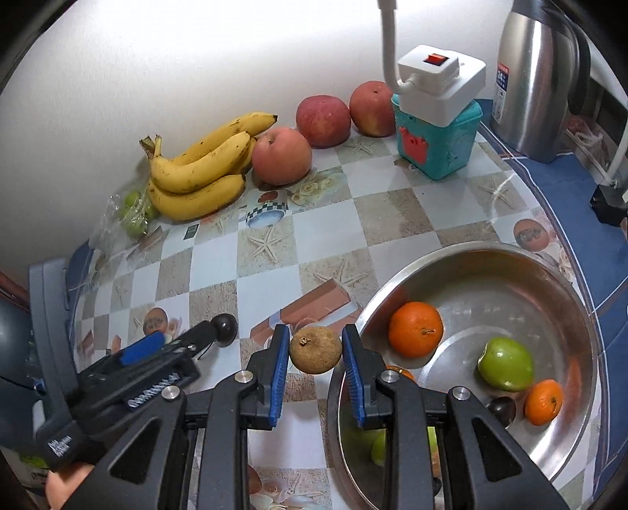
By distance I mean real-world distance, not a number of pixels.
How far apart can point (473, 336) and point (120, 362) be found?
0.30 meters

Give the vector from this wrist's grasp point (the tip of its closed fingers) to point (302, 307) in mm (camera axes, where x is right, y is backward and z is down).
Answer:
(-10, -79, -4)

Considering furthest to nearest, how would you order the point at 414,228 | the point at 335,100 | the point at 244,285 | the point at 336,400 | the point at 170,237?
1. the point at 170,237
2. the point at 335,100
3. the point at 244,285
4. the point at 414,228
5. the point at 336,400

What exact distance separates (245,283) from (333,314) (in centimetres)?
9.4

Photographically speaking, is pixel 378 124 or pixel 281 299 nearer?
pixel 281 299

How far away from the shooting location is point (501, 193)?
20.0 centimetres

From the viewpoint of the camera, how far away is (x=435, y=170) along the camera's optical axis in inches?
8.56

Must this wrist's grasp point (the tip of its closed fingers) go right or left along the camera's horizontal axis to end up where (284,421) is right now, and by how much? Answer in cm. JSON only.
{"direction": "left", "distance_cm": 2.5}

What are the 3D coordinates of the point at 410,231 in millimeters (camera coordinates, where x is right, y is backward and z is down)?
(91, -211, -36)

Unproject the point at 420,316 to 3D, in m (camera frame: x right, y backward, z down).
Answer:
(0.072, -0.148, 0.031)

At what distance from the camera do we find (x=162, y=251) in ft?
0.98

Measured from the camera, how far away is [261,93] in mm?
291

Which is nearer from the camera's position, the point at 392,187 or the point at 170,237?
the point at 392,187

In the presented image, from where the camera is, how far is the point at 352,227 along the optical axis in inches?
9.03

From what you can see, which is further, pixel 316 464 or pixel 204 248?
pixel 204 248

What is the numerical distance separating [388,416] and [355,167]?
265mm

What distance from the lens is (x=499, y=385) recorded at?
118 mm

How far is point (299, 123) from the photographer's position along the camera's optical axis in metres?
0.28

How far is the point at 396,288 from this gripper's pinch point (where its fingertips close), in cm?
7.0

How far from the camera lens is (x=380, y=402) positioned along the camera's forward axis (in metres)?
0.07

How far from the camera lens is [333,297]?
205mm

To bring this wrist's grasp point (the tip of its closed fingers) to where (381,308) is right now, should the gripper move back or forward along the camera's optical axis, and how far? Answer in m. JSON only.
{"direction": "forward", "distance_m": 0.031}

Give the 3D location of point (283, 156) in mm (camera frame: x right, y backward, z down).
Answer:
(-32, -241, -124)

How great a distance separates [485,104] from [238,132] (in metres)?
0.43

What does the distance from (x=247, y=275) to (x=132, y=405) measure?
170mm

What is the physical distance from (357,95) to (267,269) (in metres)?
0.25

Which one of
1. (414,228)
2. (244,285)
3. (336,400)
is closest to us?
(336,400)
